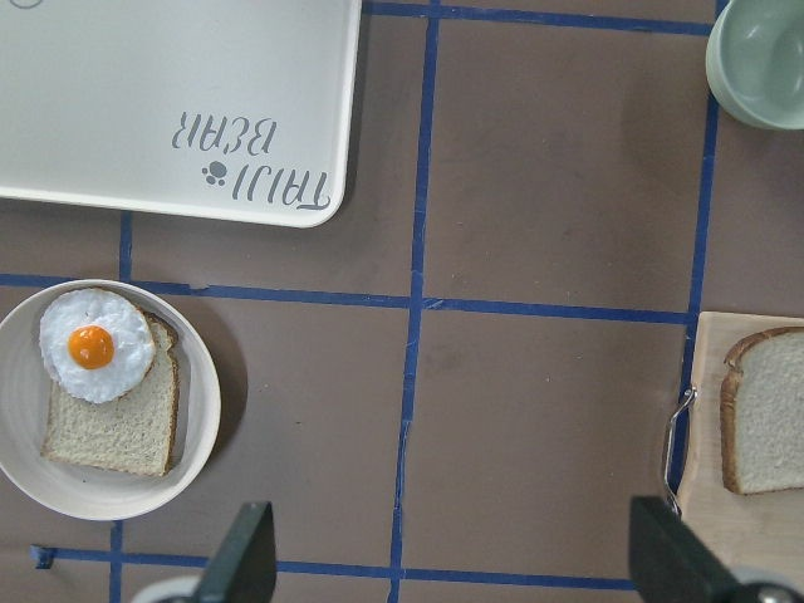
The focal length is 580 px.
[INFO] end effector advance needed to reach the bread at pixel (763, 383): 31.4 cm.
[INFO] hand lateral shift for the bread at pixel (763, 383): 28.0 cm to the right.
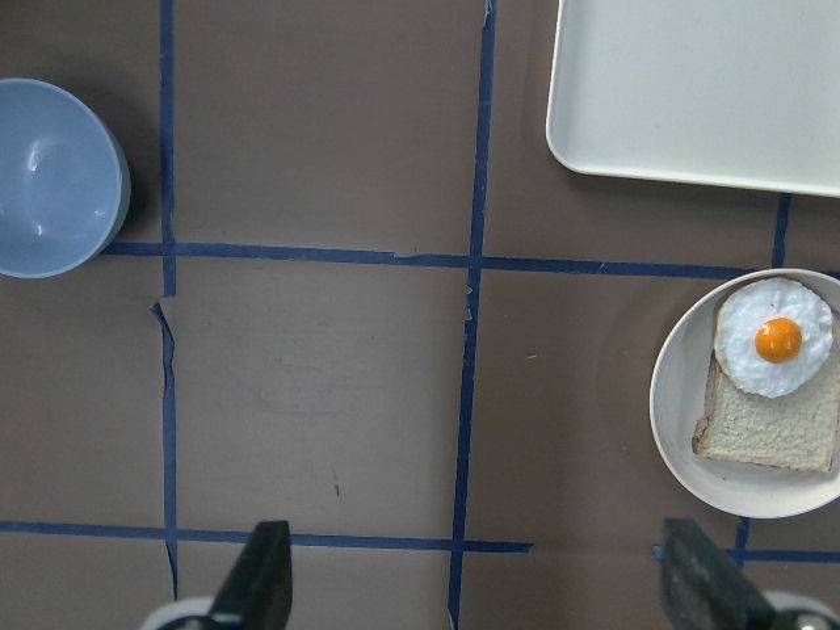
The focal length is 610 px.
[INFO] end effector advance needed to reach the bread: 32.3 cm.
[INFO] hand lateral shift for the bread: 27.5 cm to the right.
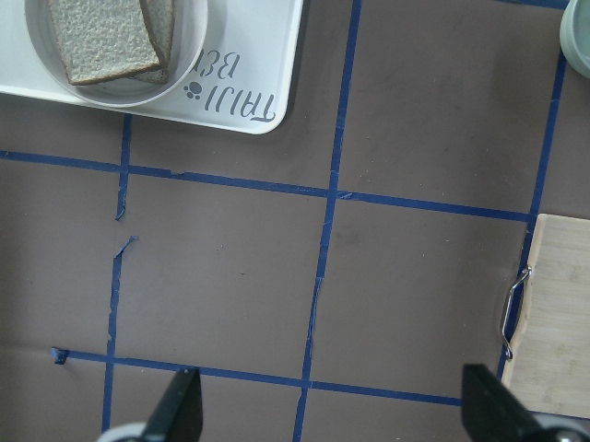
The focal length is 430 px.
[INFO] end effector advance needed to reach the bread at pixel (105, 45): 31.3 cm.
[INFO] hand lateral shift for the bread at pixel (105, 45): 21.4 cm to the left.
